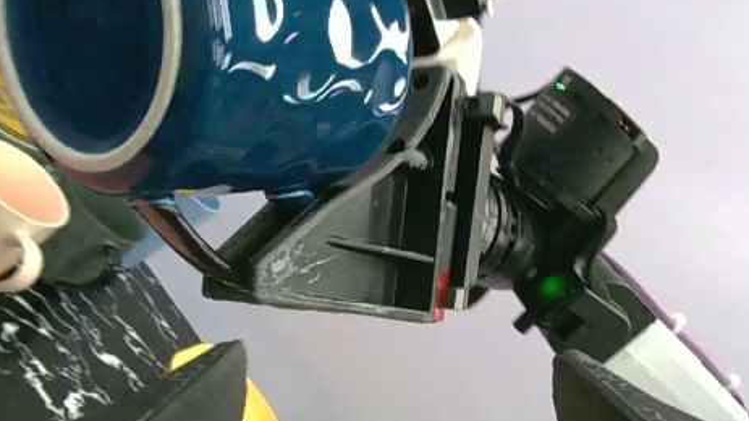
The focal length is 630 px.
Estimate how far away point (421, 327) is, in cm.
81.0
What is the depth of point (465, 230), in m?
0.256
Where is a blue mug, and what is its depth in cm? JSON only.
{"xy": [201, 41], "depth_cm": 13.6}
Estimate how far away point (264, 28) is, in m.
0.147
